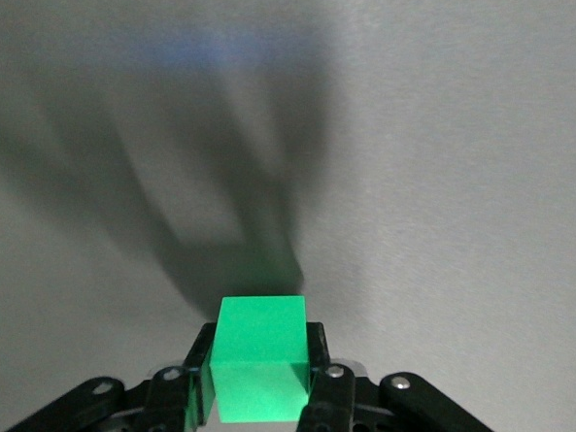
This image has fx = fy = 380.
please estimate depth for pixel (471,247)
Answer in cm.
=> About 15.6 cm.
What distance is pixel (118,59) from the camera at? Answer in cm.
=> It's about 11.6 cm away.
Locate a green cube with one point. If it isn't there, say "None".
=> (259,355)
